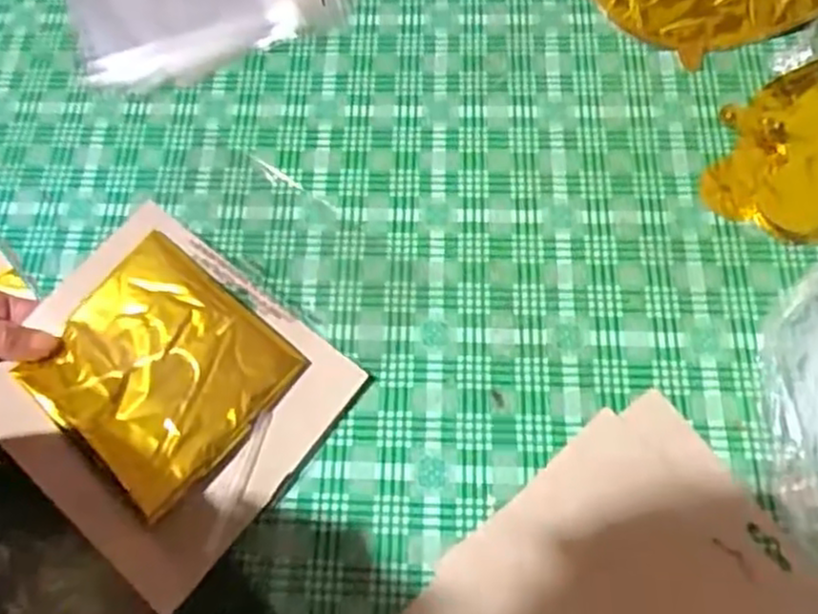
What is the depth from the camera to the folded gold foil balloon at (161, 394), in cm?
42.6
